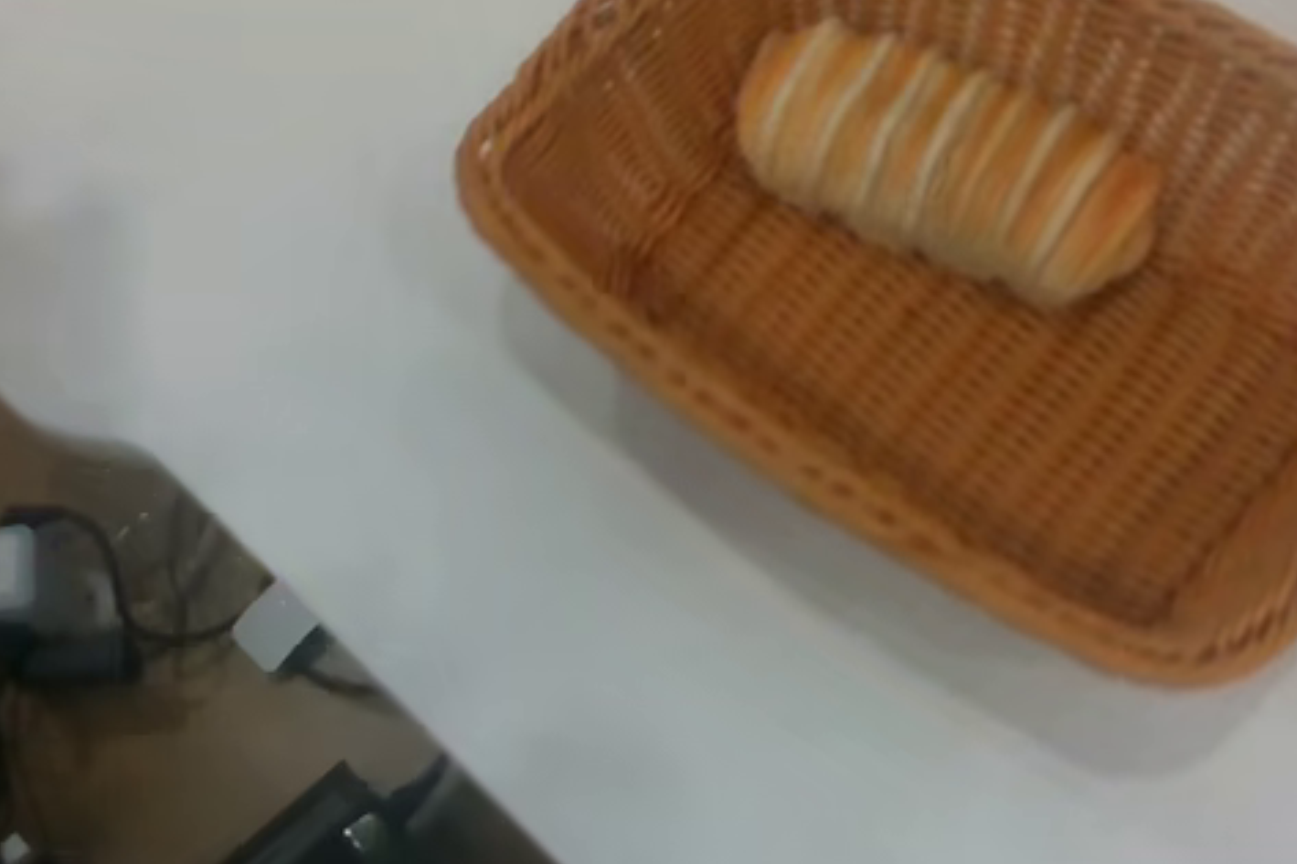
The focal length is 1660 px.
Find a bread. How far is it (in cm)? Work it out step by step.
Pixel: (950, 163)
Edge pixels: (744, 83), (1152, 246)
Size in pixels = √((1152 − 744)² + (246 − 83)²) = 439 px
True size ≈ 14.5 cm
Distance = focal length × true size / size in pixels = 1660 × 14.5 / 439 = 54.8 cm
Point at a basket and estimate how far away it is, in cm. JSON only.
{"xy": [813, 464], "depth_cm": 48.0}
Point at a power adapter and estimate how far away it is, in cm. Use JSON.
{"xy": [17, 580], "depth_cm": 142.4}
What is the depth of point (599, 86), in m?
0.541
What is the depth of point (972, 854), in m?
0.516
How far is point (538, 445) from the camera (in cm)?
58.4
